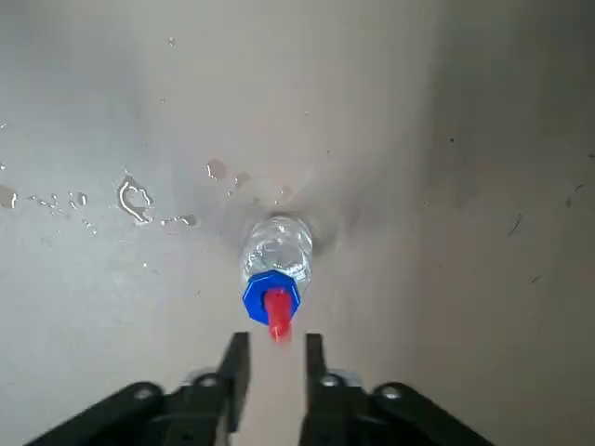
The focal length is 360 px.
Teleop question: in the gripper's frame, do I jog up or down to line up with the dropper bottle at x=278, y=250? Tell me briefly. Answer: It's up in the gripper's frame.
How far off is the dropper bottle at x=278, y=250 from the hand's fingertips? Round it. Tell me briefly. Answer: The fingertips are 12 cm from the dropper bottle at x=278, y=250.
